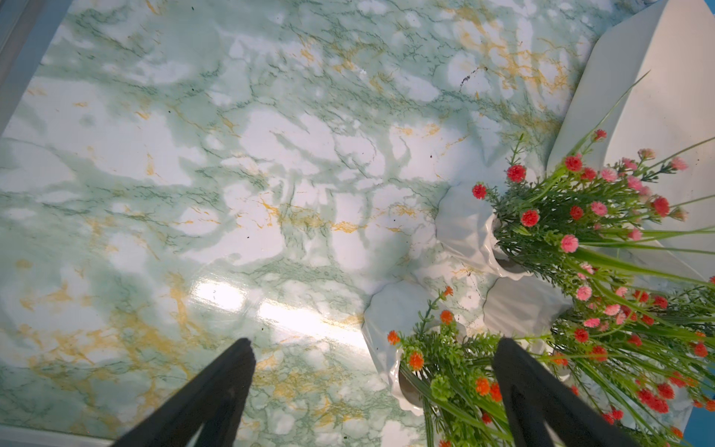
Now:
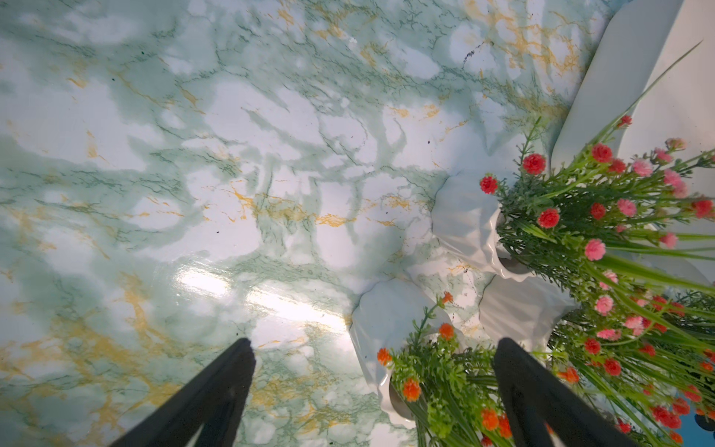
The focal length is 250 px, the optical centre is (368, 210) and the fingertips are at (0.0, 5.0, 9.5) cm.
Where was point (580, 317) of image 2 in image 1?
[574, 314]
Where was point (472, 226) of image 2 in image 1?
[471, 230]
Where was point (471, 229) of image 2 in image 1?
[470, 232]
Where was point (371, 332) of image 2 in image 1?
[382, 327]
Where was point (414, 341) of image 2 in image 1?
[420, 330]
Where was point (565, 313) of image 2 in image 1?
[562, 311]
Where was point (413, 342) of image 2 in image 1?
[419, 332]
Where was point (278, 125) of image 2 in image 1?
[300, 145]
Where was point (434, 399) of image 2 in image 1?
[436, 375]
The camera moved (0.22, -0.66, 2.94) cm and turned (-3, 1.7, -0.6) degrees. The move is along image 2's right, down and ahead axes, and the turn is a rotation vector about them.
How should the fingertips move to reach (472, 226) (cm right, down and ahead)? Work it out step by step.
Same point in image 1: (471, 230)
Lens distortion: small
Without the rotation = (471, 230) rotated by (3, -1.7, 0.6) degrees = (462, 218)
Shift in x = 462 - 472 = -10 px
Pixels from centre = 462 - 368 = 94 px
Depth = (focal length * move right - pixels from centre * move ahead) / shift = (250 * 0.22 - 94 * 2.94) / (-10) = (55 - 276.36) / (-10) = -221.36 / (-10) = 22.1 cm
Right of the camera = (x - centre x) * depth / focal length = (472 - 368) * 22.1 / 250 = 9.2 cm
Down from the camera = (y - centre y) * depth / focal length = (226 - 210) * 22.1 / 250 = 1.4 cm
From the fingertips = (right, down, depth) - fingertips = (9.2, 1.4, 22.1) - (0.0, 5.0, 9.5) = (9.2, -3.6, 12.6) cm
Between the fingers? no
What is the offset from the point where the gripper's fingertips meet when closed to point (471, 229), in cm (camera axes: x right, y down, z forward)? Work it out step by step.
Same point in image 1: (470, 232)
Lens distortion: small
Without the rotation = (470, 232) rotated by (3, -1.7, 0.6) degrees = (461, 220)
Shift in x = 461 - 471 = -10 px
Pixels from centre = 461 - 368 = 93 px
Depth = (focal length * move right - pixels from centre * move ahead) / shift = (250 * 0.22 - 93 * 2.94) / (-10) = (55 - 273.42) / (-10) = -218.42 / (-10) = 21.8 cm
Right of the camera: about 9.0 cm
Down from the camera: about 1.5 cm
From the fingertips = (right, down, depth) - fingertips = (9.0, 1.5, 21.8) - (0.0, 5.0, 9.5) = (9.0, -3.5, 12.3) cm
Between the fingers? no
